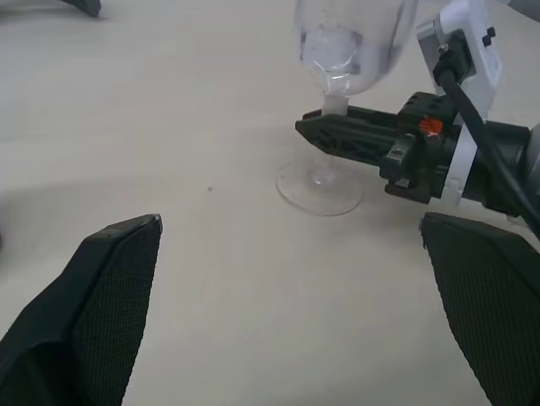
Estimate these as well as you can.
The distance between the lens and the spot at pixel (x=389, y=161) is 22.4 centimetres.
Given the spot at pixel (x=44, y=189) and the spot at pixel (x=471, y=121), the farther one from the lens is the spot at pixel (x=44, y=189).
In this image, the depth of the spot at pixel (x=48, y=225) is roughly 25.4 centimetres.
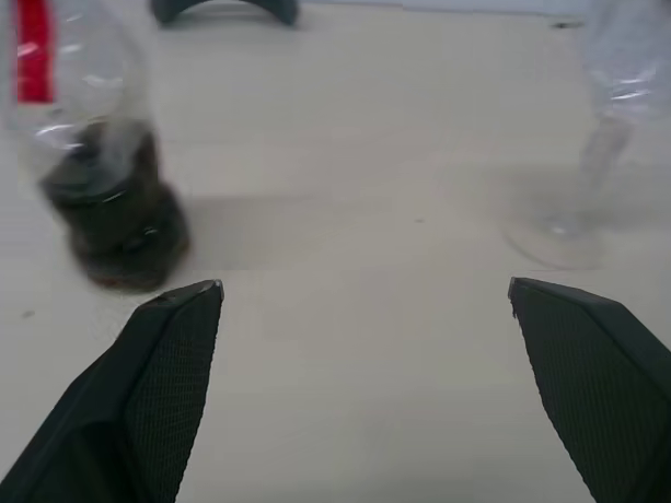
The distance between the lens and the spot at pixel (x=530, y=223) is 28.1 centimetres.
Given the spot at pixel (x=652, y=385) and the spot at pixel (x=62, y=191), the farther one from the lens is the spot at pixel (x=62, y=191).
In this image, the depth of the spot at pixel (x=55, y=80) is roughly 15.2 centimetres.
